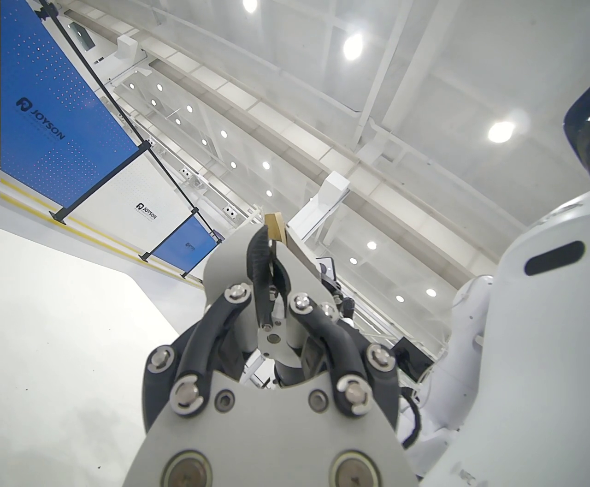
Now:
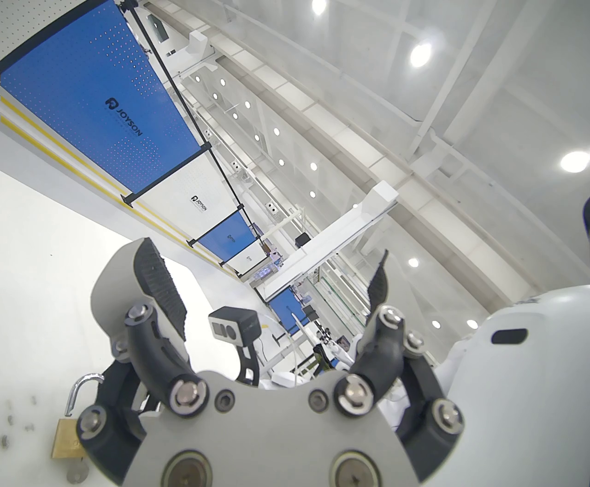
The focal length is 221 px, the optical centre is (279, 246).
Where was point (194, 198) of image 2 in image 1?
[140, 206]
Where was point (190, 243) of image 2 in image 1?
[143, 258]
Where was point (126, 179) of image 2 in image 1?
[55, 193]
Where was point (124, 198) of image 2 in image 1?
[54, 215]
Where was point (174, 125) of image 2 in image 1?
[104, 125]
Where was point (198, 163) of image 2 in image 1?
[138, 166]
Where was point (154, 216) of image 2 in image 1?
[95, 233]
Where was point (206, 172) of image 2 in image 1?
[149, 176]
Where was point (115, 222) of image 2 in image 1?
[45, 242]
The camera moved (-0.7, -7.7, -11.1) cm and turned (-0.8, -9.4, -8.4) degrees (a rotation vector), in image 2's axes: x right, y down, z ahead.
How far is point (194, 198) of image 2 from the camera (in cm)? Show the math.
Match in image 1: (140, 206)
Lens distortion: small
With the camera's turn undone = (140, 206) rotated by (0.8, 9.4, 8.4) degrees = (193, 190)
Parallax in y = 190 - 198 = -8 px, too small to triangulate
Estimated depth: about 304.5 cm
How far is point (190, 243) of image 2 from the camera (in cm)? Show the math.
Match in image 1: (143, 258)
Lens distortion: small
With the camera's turn undone = (143, 258) rotated by (0.8, 9.4, 8.4) degrees = (189, 238)
Parallax in y = 238 - 243 = -5 px, too small to triangulate
Estimated depth: about 363.0 cm
